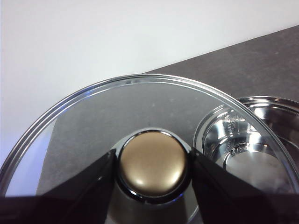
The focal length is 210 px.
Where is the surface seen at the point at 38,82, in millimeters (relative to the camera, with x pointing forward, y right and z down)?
(777, -417, -107)

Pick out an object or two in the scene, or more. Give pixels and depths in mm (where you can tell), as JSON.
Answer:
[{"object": "open steamer", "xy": [262, 135], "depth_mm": 165}, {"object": "glass lid", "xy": [93, 121]}]

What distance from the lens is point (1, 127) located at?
855 mm

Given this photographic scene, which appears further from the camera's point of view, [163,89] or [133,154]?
[163,89]

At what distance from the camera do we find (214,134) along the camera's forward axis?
430mm

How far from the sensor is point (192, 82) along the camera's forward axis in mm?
175

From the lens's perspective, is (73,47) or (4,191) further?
(73,47)

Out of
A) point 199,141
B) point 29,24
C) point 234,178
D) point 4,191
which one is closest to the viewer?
point 234,178

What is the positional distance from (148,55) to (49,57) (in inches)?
13.72

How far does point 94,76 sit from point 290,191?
2.519ft

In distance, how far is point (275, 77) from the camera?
0.663 meters

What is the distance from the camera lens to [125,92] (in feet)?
2.670

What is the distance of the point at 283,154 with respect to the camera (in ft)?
0.504

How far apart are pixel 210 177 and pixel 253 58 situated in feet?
2.553

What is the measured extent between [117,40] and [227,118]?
495mm

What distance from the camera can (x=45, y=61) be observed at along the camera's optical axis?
28.78 inches

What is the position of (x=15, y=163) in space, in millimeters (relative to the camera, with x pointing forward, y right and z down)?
(147, -95, 35)

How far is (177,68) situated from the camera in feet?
2.766
